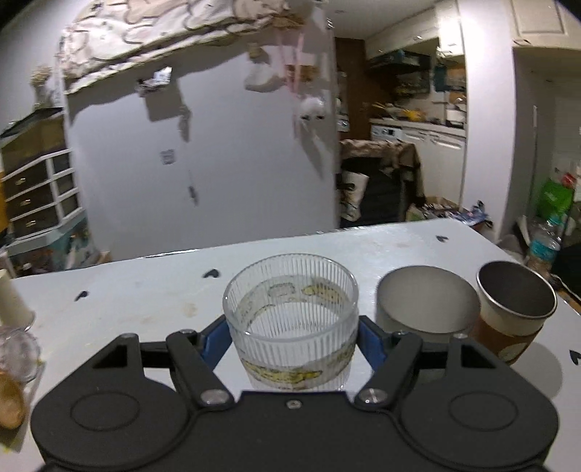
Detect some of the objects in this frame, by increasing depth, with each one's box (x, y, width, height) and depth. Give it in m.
brown metal cup: [470, 261, 87, 103], 0.179 m
white kitchen cabinet: [402, 128, 64, 75], 1.739 m

